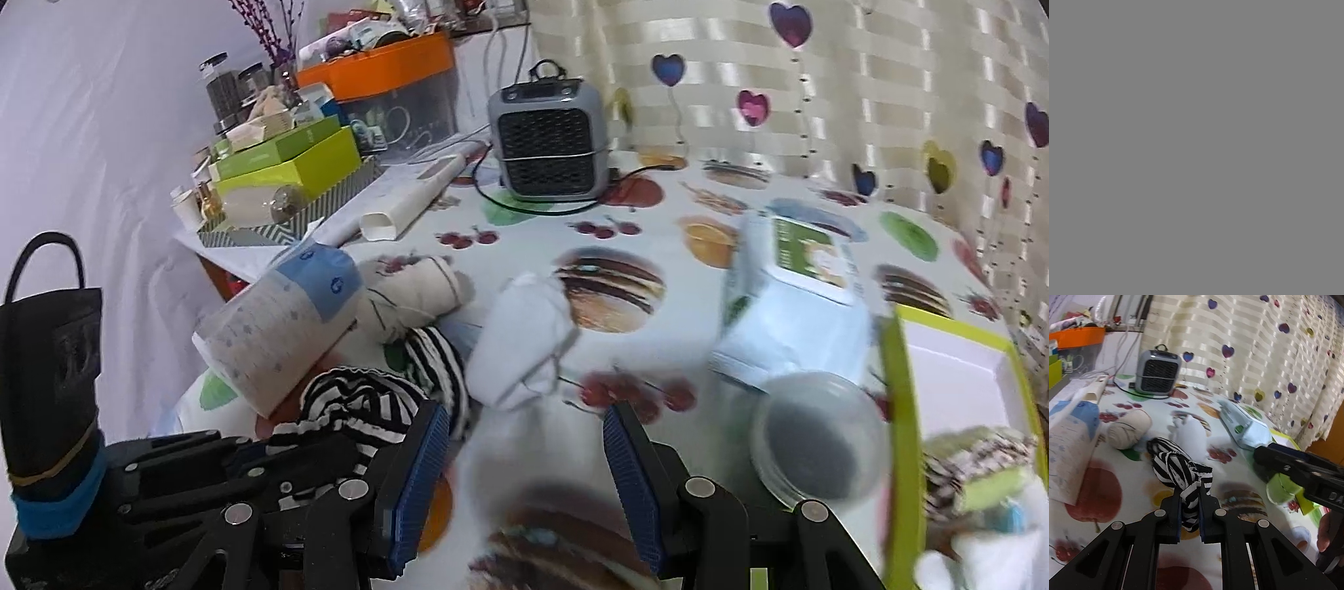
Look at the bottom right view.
- For this image, determine the depth of the fruit-print tablecloth near x=1102, y=495.
- 13.5 centimeters
- point x=1287, y=430 vs point x=1179, y=458, which is further away
- point x=1287, y=430
- Give me the depth of point x=1304, y=430.
- 84.2 centimeters
- point x=1142, y=460 further than 40 centimeters from cam
Reply YES or NO.
- NO
- what depth is point x=1257, y=502 at
- 20.9 centimeters
- quick q: point x=1108, y=449 under 9.5 centimeters from the cam? Reply YES or NO.
- NO
- Depth estimate for point x=1129, y=467, please.
- 18.1 centimeters
- what is distance between the fruit-print tablecloth near x=1102, y=495 and point x=1179, y=458
- 11.1 centimeters
